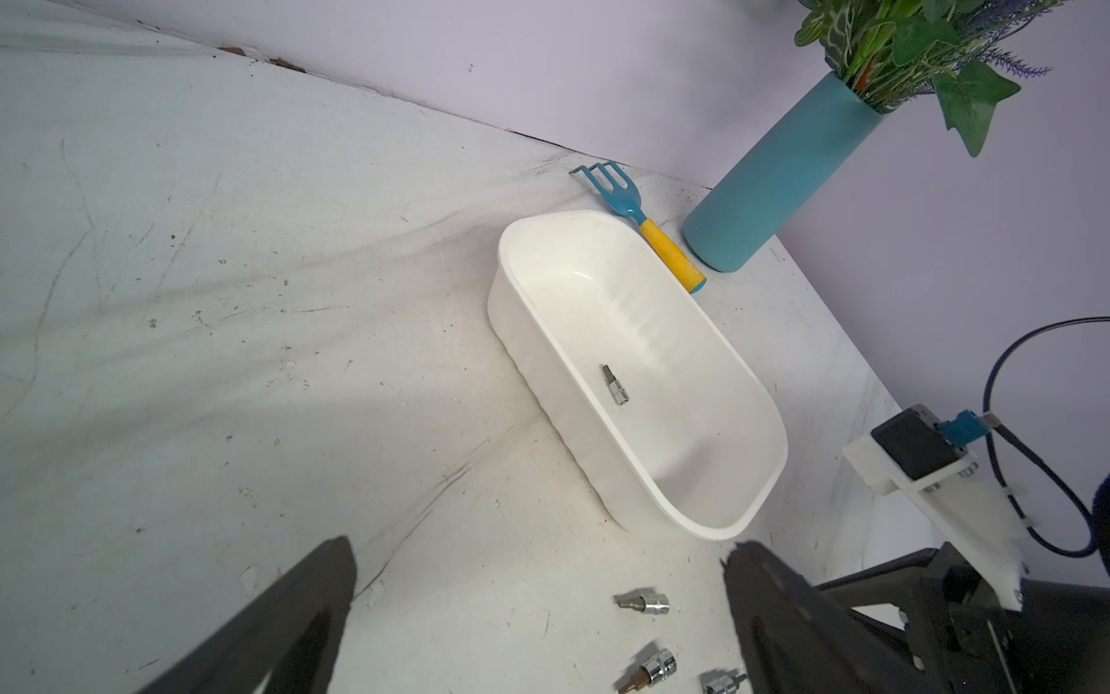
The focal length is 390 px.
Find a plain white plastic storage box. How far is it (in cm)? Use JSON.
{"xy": [680, 456], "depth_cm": 32.5}
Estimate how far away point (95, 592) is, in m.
0.157
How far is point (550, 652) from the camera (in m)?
0.213
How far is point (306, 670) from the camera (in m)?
0.080
